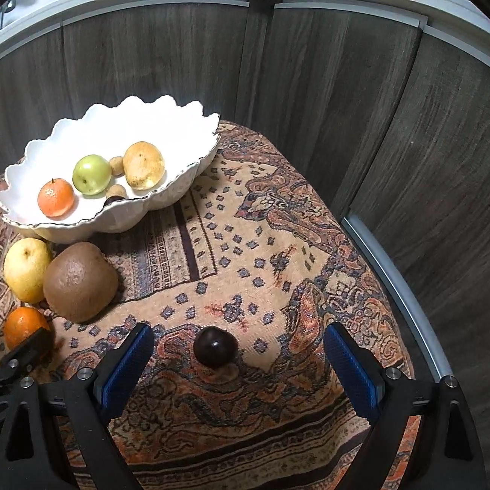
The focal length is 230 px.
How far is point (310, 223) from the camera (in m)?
0.241
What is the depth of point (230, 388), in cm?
14.3
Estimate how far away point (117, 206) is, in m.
0.143
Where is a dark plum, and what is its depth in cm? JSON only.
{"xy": [215, 347], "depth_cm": 14.1}
